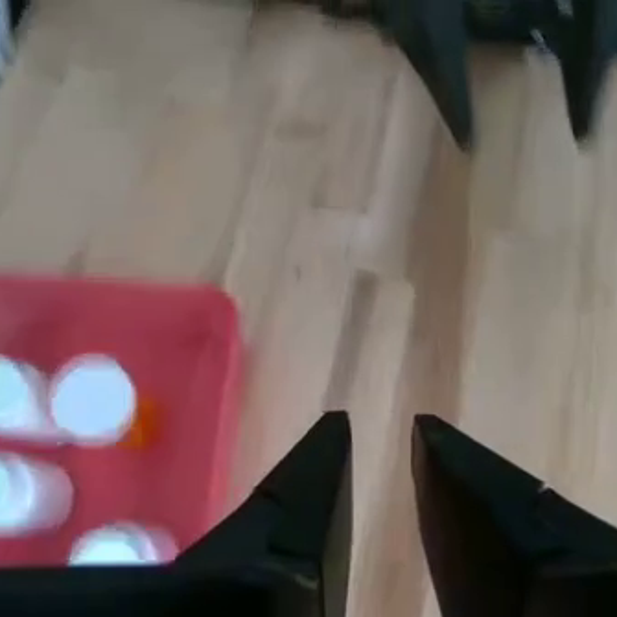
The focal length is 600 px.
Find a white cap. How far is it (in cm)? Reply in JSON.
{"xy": [94, 398], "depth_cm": 32.5}
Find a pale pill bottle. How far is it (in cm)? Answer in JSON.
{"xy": [4, 488], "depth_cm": 31.0}
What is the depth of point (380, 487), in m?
0.373
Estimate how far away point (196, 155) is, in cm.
44.8
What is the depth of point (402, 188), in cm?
43.6
